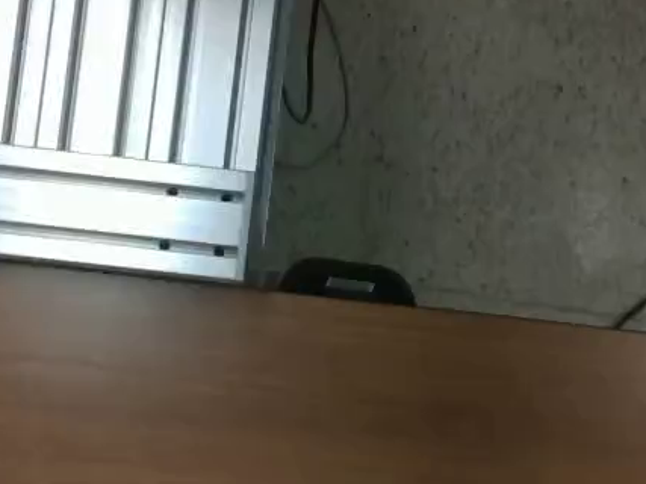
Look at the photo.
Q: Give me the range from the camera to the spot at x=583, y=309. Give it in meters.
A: 1.24 m
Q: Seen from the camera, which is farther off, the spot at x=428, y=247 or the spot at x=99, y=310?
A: the spot at x=428, y=247
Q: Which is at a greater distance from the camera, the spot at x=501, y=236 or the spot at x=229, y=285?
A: the spot at x=501, y=236
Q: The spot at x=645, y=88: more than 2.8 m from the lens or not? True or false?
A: false
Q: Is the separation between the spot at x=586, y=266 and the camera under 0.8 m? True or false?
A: false
